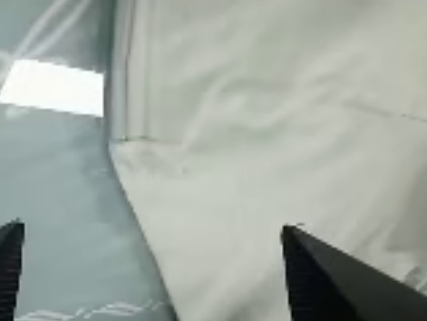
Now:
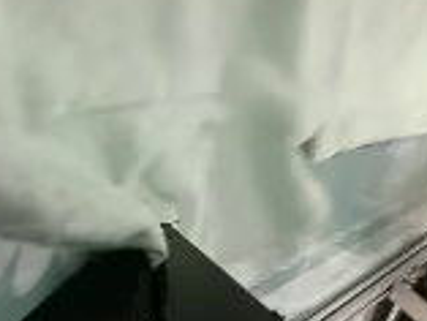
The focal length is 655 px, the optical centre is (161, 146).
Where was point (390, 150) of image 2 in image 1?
out of view
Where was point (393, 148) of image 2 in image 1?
out of view
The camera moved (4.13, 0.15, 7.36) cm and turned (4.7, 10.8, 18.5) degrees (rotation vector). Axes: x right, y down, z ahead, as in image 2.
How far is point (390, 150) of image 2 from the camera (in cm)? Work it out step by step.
Same point in image 1: out of view, so can't triangulate
Estimated depth ≈ 41.9 cm
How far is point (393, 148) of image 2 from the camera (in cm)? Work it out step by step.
Same point in image 1: out of view, so can't triangulate
Estimated depth ≈ 42.3 cm
